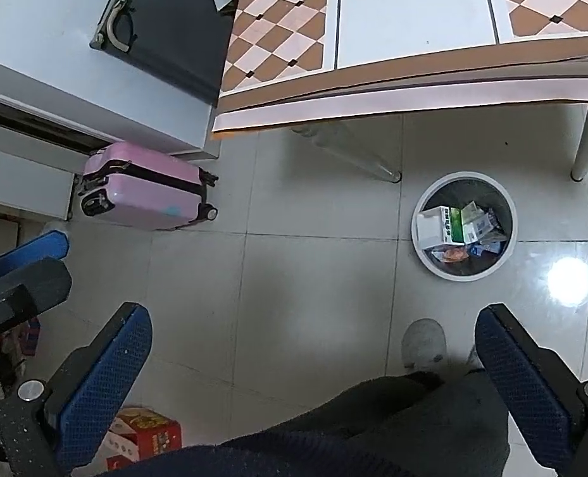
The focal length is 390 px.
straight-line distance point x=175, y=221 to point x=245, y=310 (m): 0.45
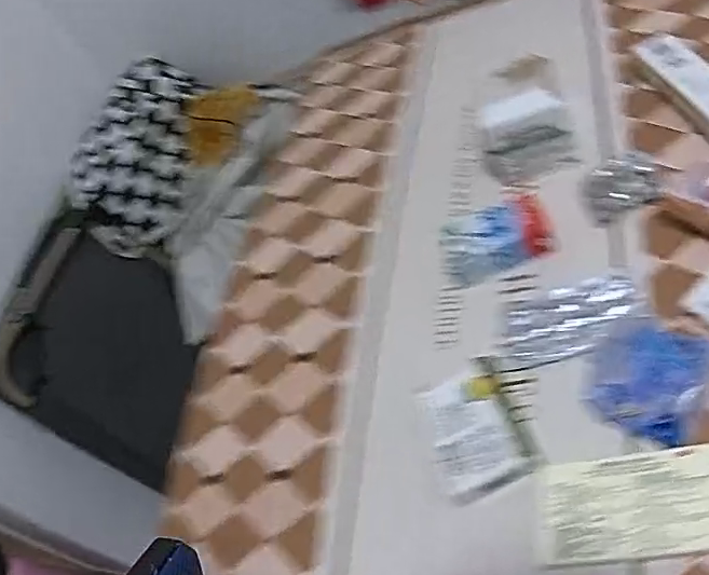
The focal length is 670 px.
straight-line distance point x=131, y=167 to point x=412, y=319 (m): 0.95
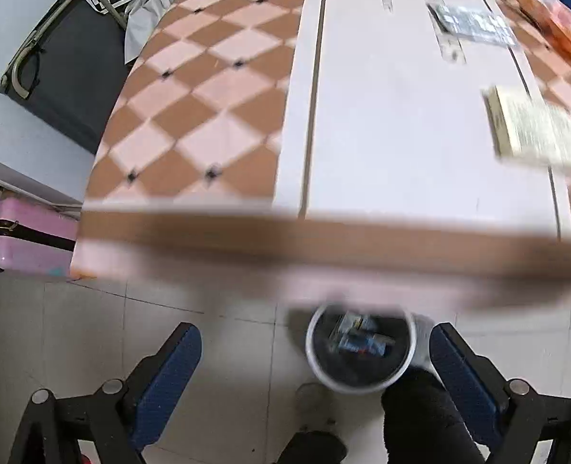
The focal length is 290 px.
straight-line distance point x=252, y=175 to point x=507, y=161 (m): 0.20
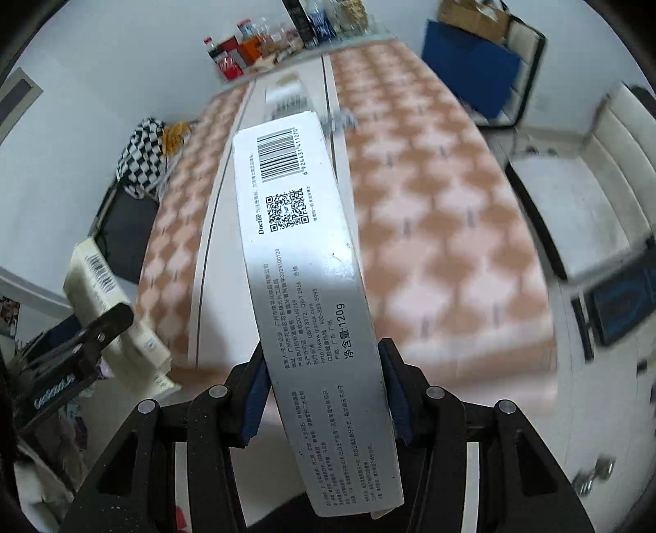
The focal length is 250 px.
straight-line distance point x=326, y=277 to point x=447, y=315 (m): 0.17
